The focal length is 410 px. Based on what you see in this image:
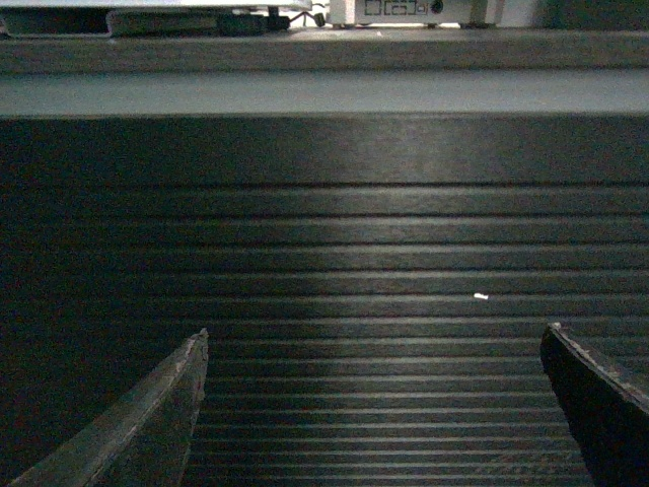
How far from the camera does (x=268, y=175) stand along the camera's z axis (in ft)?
0.876

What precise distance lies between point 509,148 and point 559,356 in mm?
202

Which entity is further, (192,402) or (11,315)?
(11,315)

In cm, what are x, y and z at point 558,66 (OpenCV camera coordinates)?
(13.3, -11.0, 23.9)

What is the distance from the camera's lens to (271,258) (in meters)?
0.300

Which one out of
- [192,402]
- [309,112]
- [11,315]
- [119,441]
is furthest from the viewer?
[11,315]

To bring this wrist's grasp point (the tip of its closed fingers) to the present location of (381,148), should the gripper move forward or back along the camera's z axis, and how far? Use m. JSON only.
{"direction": "forward", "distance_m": 0.159}

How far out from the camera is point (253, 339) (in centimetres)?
33.9

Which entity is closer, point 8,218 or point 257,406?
point 8,218

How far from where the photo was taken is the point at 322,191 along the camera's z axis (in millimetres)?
273

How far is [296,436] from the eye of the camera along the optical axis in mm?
419

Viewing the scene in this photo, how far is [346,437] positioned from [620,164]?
34.0 cm

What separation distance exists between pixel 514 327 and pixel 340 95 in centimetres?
23.0

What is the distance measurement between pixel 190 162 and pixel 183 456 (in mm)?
212

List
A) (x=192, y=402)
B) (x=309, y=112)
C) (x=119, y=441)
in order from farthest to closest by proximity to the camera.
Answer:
1. (x=309, y=112)
2. (x=192, y=402)
3. (x=119, y=441)

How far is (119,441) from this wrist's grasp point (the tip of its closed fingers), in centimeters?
5.7

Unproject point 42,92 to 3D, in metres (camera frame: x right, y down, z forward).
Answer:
(-0.177, -0.097, 0.245)

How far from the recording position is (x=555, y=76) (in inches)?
9.57

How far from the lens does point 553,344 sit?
93 mm

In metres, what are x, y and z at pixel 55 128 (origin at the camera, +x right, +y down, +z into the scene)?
(-0.173, -0.077, 0.251)

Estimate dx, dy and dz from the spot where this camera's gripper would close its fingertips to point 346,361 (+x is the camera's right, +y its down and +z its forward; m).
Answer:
(0.002, 0.073, 0.252)

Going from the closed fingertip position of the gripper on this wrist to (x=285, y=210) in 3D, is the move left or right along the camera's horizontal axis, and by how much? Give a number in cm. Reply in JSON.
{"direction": "left", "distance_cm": 4.2}

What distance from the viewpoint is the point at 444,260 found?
0.303 m

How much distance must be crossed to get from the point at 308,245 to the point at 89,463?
0.783 feet

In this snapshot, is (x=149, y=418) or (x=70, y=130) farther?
(x=70, y=130)

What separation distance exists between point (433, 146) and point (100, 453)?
0.241m

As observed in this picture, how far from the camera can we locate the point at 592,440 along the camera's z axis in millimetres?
80
